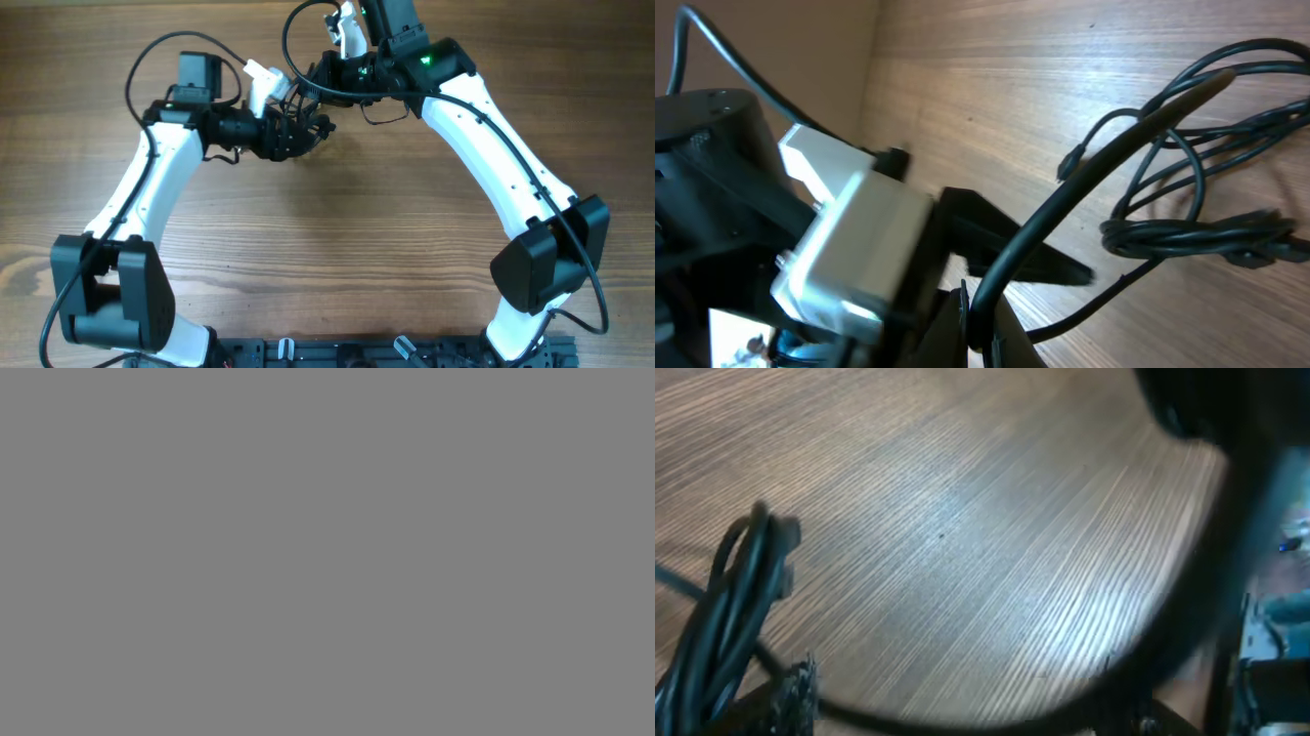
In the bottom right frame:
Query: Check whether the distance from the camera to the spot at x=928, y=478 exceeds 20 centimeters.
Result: Yes.
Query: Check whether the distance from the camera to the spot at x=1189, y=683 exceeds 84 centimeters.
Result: No.
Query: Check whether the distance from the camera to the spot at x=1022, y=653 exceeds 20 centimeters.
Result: Yes.
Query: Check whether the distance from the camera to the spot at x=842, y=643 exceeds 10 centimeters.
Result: Yes.
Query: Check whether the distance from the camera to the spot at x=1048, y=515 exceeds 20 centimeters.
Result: Yes.
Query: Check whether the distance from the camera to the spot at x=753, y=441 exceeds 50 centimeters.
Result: No.
